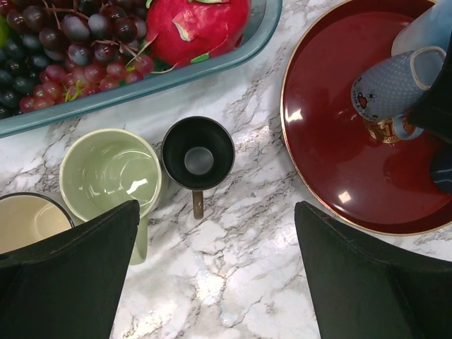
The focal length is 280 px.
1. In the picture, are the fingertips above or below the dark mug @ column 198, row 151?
In the picture, the fingertips are below the dark mug @ column 198, row 151.
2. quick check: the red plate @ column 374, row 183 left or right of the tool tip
To bring the tool in line with the red plate @ column 374, row 183, nudge it right.
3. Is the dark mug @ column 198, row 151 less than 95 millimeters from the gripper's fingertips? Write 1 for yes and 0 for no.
0
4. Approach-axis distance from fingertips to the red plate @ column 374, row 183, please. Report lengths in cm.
Only counting the approach direction, the red plate @ column 374, row 183 is forward of the fingertip plane by 13.5 centimeters.
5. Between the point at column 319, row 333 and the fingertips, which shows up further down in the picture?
In the picture, the point at column 319, row 333 appears further down.
